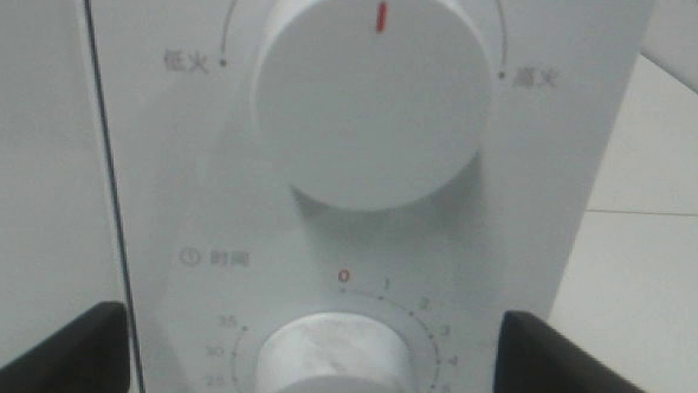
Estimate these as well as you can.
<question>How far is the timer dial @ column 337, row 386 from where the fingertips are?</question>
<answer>8 millimeters</answer>
